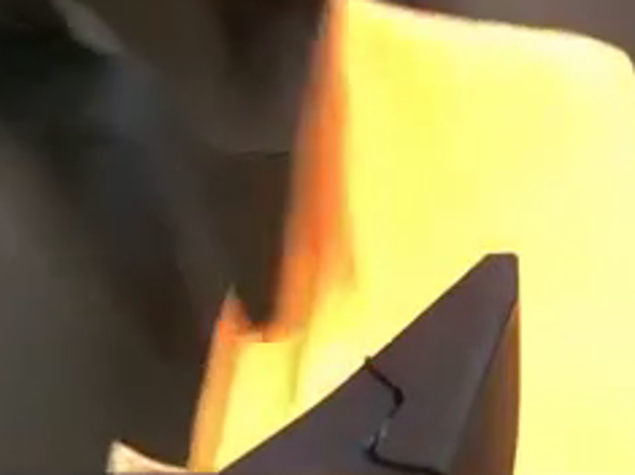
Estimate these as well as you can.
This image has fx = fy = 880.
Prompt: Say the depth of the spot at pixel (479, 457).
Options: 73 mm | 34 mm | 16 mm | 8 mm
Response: 73 mm

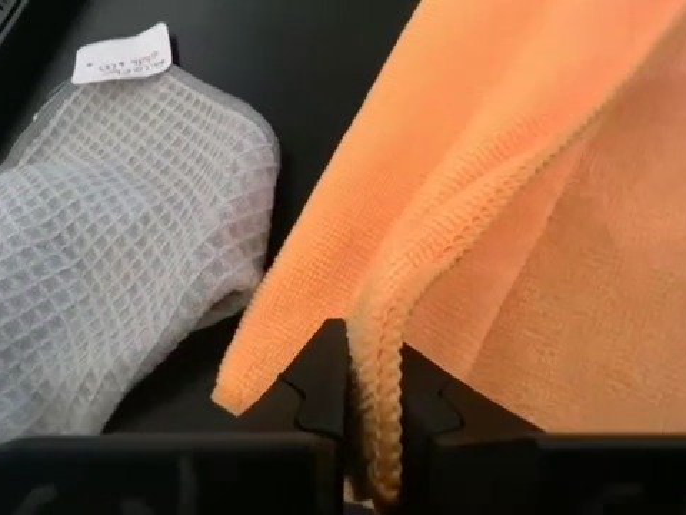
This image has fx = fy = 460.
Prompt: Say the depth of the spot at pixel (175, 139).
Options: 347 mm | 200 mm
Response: 200 mm

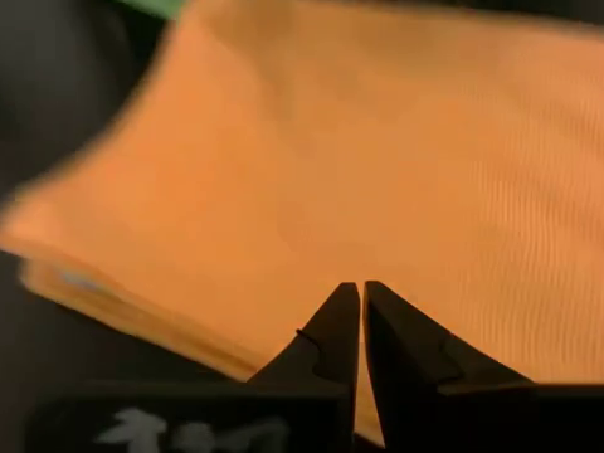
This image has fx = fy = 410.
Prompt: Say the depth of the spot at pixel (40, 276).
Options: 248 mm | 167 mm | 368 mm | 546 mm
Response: 167 mm

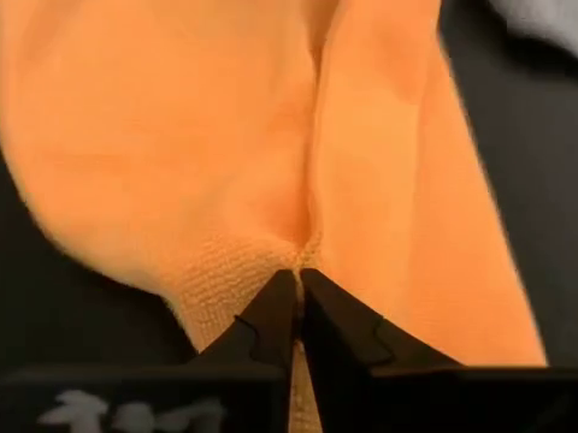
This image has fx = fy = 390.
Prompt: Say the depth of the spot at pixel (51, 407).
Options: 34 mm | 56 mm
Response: 34 mm

